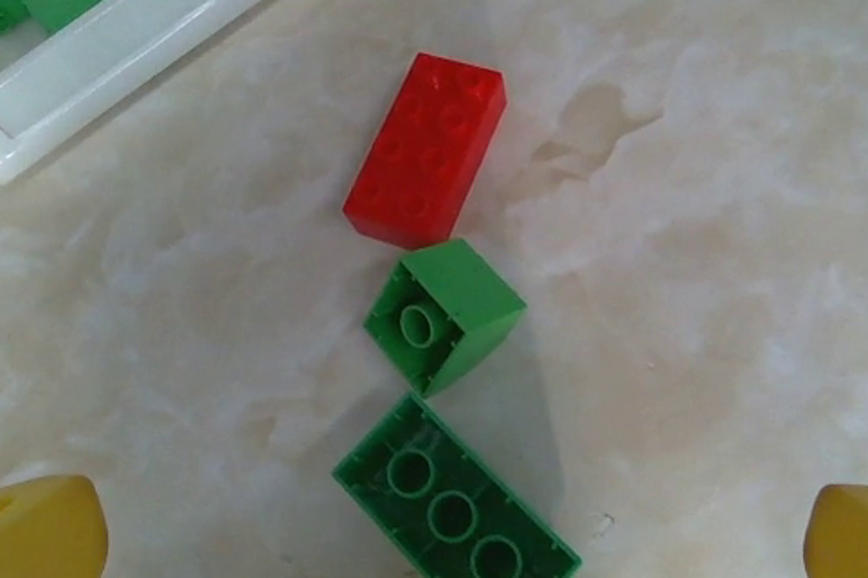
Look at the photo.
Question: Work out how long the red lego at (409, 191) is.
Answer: roughly 6.5 centimetres

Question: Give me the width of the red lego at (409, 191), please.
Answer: roughly 3.4 centimetres

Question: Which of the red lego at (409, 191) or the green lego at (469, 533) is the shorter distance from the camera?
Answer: the green lego

